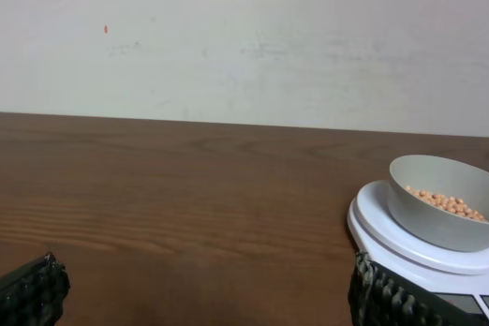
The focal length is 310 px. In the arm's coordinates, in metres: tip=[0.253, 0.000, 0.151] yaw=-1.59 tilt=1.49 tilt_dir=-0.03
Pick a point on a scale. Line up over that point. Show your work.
Scale: at (464, 276)
Where the gripper would land: below the image
Gap right in the image ≈ 0.233 m
Gap up in the image ≈ 0.117 m
Image right, in the arm's axes = (cos(yaw), sin(yaw)) = (cos(-1.59), sin(-1.59)) = (-0.019, -1.000)
Image up, in the arm's axes = (-sin(yaw), cos(yaw)) = (1.000, -0.019)
Move = gap right · image right + gap up · image up = 0.233 · (-0.019, -1.000) + 0.117 · (1.000, -0.019) = (0.113, -0.235) m
New position = tip + move = (0.253, 0.000) + (0.113, -0.235) = (0.366, -0.235) m
Length of the move = √(0.113² + (-0.235)²) = 0.261 m
Lined up already (within 0.02 m)? 0.261 ≥ 0.02, so no
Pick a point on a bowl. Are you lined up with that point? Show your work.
Bowl: at (438, 174)
Where the gripper would land: below the image
Gap right in the image ≈ 0.270 m
Gap up in the image ≈ 0.232 m
Image right, in the arm's axes = (cos(yaw), sin(yaw)) = (cos(-1.59), sin(-1.59)) = (-0.019, -1.000)
Image up, in the arm's axes = (-sin(yaw), cos(yaw)) = (1.000, -0.019)
Move = gap right · image right + gap up · image up = 0.270 · (-0.019, -1.000) + 0.232 · (1.000, -0.019) = (0.227, -0.274) m
New position = tip + move = (0.253, 0.000) + (0.227, -0.274) = (0.480, -0.274) m
Length of the move = √(0.227² + (-0.274)²) = 0.356 m
Lined up (within 0.02 m)? 0.356 ≥ 0.02, so no
